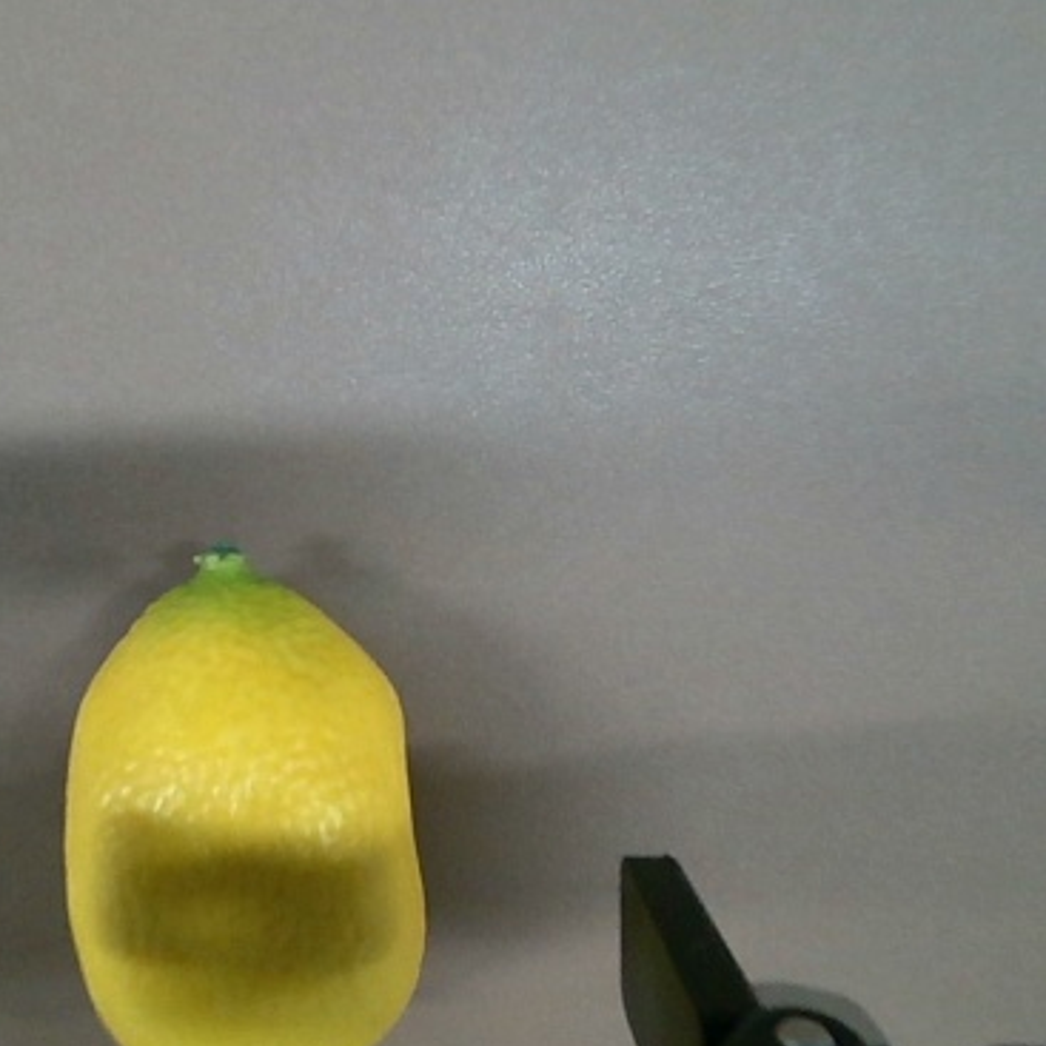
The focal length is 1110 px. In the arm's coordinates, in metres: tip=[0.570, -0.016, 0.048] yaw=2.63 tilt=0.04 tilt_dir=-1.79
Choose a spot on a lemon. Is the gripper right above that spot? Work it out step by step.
Lemon: at (240, 827)
Going straight down, the gripper lands at: (299, 871)
Gap right in the picture ~ -0.009 m
Gap up in the picture ~ 0.006 m
Picture right, in the arm's axes = (cos(yaw), sin(yaw)) = (cos(2.63), sin(2.63)) = (-0.872, 0.490)
Picture up, in the arm's axes = (-sin(yaw), cos(yaw)) = (-0.490, -0.872)
Move = gap right * picture right + gap up * picture up = -0.009 * (-0.872, 0.490) + 0.006 * (-0.490, -0.872) = (0.005, -0.010) m
New position = tip + move = (0.570, -0.016) + (0.005, -0.010) = (0.575, -0.026) m
Length of the move = sqrt(0.005**2 + (-0.010)**2) = 0.011 m
Lined up (within 0.02 m)? 0.011 < 0.02, so yes
